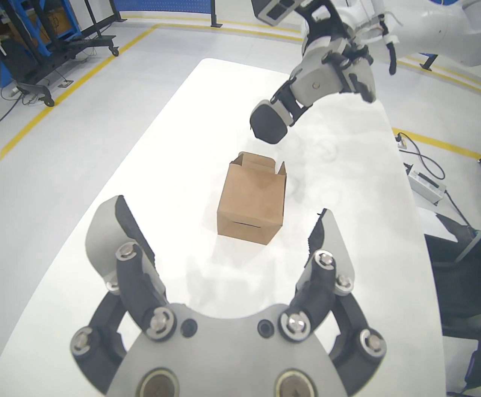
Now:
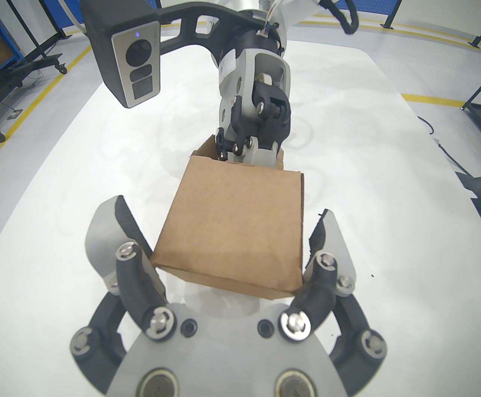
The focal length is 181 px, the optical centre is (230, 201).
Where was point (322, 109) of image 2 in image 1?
[330, 147]
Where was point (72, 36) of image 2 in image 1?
[127, 20]
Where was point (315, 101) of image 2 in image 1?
[326, 140]
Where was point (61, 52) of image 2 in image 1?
[115, 34]
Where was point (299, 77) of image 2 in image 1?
[320, 117]
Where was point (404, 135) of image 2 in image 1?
[386, 178]
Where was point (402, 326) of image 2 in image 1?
hidden
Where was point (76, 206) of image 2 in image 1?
[157, 179]
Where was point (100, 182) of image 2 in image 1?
[173, 167]
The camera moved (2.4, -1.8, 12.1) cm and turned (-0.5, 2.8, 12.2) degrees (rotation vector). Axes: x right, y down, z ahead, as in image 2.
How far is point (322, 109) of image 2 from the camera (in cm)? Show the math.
Same point in image 1: (330, 147)
Lens distortion: small
Corrected for the turn = (330, 147) rotated by (0.5, -2.8, -12.2) degrees = (306, 128)
Disparity in y = 128 − 109 = 19 px
Pixels from centre = 128 − 201 = -73 px
Depth = (focal length × move down − pixels from centre × move ahead) / disparity = (181 × (-1.8) − (-73) × 12.1) / 19 = (-325.8 − (-883.3)) / 19 = 557.5 / 19 = 29.3 cm
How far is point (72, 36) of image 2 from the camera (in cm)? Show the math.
Same point in image 1: (127, 20)
Lens distortion: too large to triangulate
Depth ≈ 234.8 cm
